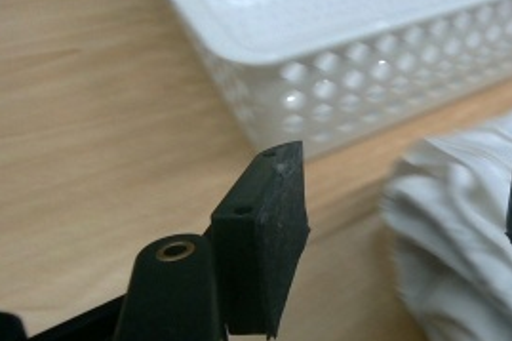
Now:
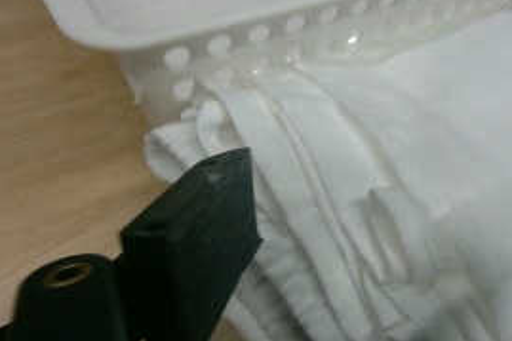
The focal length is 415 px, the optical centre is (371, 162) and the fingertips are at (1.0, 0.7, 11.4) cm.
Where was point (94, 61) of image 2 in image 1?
[189, 77]
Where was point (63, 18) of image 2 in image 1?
[210, 37]
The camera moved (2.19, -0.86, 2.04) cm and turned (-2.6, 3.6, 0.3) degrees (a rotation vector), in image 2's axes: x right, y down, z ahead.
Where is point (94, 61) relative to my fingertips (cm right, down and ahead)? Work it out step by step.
Same point in image 1: (189, 77)
Lens distortion: small
Corrected for the turn = (189, 77) rotated by (2.6, -3.6, -0.3) degrees = (154, 55)
Disparity in x = 154 - 94 = 60 px
Pixels from centre = 154 - 371 = -217 px
Depth = (focal length × move right - pixels from centre × move ahead) / disparity = (415 × 2.19 - (-217) × 2.04) / 60 = (908.85 - (-442.68)) / 60 = 1351.53 / 60 = 22.5 cm
Right of the camera ≈ -15.2 cm
Down from the camera ≈ -5.5 cm
Offset = (right, down, depth) - fingertips = (-15.2, -5.5, 22.5) - (1.0, 0.7, 11.4) = (-16.2, -6.2, 11.1) cm
Between the fingers? no
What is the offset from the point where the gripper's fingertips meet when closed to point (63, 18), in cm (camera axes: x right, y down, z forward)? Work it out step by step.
Same point in image 1: (210, 37)
Lens distortion: small
Corrected for the turn = (210, 37) rotated by (2.6, -3.6, -0.3) degrees = (176, 13)
Disparity in x = 176 - 63 = 113 px
Pixels from centre = 176 - 371 = -195 px
Depth = (focal length × move right - pixels from centre × move ahead) / disparity = (415 × 2.19 - (-195) × 2.04) / 113 = (908.85 - (-397.8)) / 113 = 1306.65 / 113 = 11.6 cm
Right of the camera = (x - centre x) × depth / focal length = (63 - 371) × 11.6 / 415 = -8.6 cm
Down from the camera = (y - centre y) × depth / focal length = (18 - 162) × 11.6 / 415 = -4.0 cm
Offset = (right, down, depth) - fingertips = (-8.6, -4.0, 11.6) - (1.0, 0.7, 11.4) = (-9.6, -4.7, 0.2) cm
Between the fingers? no
